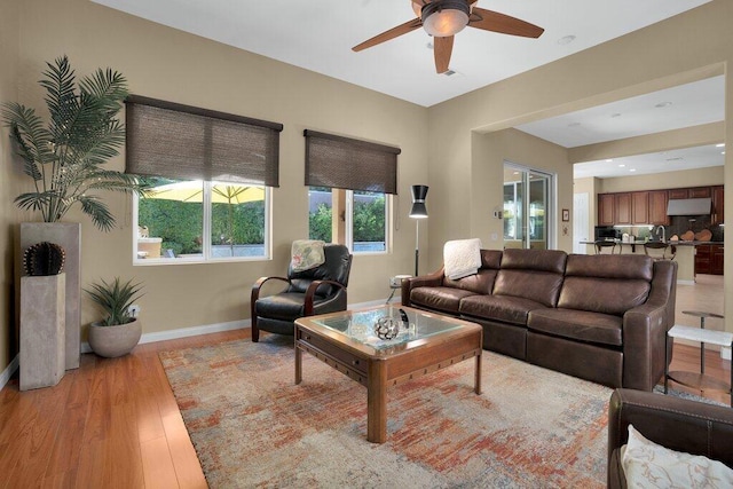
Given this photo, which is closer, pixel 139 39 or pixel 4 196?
pixel 4 196

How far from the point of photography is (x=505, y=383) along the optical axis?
2.72 m

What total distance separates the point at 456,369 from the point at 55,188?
3586 millimetres

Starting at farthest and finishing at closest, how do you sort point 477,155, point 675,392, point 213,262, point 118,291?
point 477,155 → point 213,262 → point 118,291 → point 675,392

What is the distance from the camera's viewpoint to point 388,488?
1.60 m

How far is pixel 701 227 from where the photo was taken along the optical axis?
9.41 metres

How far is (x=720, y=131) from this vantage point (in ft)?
19.4

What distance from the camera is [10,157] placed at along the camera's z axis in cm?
276

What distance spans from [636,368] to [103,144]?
4394mm

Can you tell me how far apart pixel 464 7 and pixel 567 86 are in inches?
104

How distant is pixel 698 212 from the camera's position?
9180 mm

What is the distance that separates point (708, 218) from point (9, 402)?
13.2 m

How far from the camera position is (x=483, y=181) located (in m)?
5.57

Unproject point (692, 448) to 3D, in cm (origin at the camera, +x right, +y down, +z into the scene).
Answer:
(102, 64, 113)

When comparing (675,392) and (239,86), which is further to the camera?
(239,86)

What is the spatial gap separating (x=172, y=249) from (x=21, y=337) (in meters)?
1.54

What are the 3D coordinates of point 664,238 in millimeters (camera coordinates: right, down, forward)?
(8236, -158, 9906)

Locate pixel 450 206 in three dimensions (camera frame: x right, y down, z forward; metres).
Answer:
(1.33, -0.60, 5.68)

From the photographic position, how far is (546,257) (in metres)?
3.74

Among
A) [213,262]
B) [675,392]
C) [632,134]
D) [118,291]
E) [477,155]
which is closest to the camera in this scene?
[675,392]

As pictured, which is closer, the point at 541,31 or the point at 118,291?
the point at 541,31

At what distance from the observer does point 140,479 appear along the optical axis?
167 cm

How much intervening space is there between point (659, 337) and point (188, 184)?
4532mm
